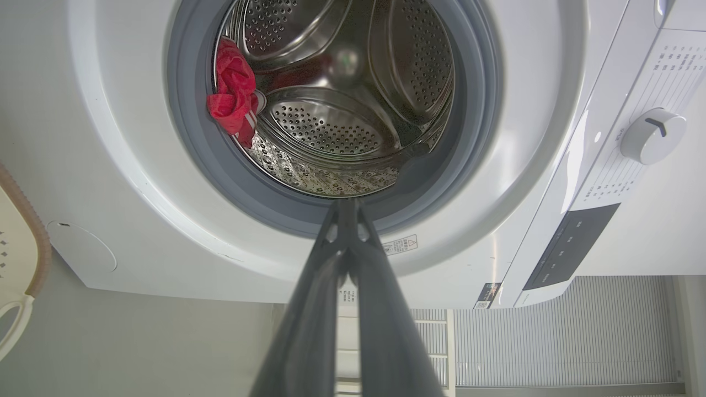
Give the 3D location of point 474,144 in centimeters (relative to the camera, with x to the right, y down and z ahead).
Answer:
(13.5, -5.2, 30.0)

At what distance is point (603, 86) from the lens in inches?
9.76

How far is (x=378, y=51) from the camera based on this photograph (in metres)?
0.582

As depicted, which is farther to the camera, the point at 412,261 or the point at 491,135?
the point at 412,261

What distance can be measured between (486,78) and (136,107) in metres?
0.371

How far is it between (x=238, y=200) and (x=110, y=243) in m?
0.222

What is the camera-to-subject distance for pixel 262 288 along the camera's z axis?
16.78 inches

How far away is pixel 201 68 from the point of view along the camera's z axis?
29.8 cm

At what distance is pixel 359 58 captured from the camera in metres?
0.597

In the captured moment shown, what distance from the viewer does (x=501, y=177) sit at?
0.319 meters

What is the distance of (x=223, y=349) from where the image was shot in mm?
1016

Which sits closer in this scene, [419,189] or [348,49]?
[419,189]

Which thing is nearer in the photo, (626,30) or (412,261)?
(626,30)

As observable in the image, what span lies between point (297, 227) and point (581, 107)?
0.350m

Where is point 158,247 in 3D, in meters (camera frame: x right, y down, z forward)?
(-0.280, 0.082, 0.387)

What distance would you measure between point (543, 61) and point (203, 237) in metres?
0.454

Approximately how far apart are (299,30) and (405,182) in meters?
0.428

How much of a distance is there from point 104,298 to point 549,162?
2.641 feet

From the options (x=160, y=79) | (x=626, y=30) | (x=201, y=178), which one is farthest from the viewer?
(x=201, y=178)

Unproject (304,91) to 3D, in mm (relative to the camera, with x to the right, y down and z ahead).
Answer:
(-114, -239, 650)

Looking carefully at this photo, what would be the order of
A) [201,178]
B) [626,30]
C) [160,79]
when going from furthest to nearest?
[201,178] → [160,79] → [626,30]

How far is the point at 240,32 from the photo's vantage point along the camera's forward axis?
23.14 inches

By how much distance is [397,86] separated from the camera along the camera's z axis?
0.621 m
